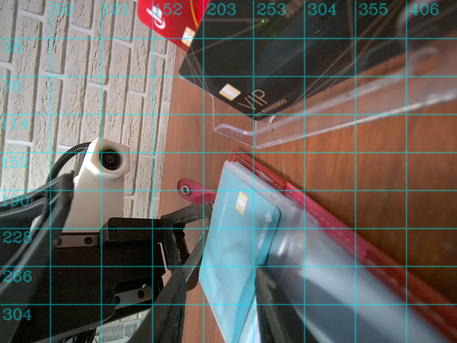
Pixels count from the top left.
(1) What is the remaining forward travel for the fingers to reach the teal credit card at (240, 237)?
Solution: It's 1.6 cm.
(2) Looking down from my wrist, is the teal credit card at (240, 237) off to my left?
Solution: nope
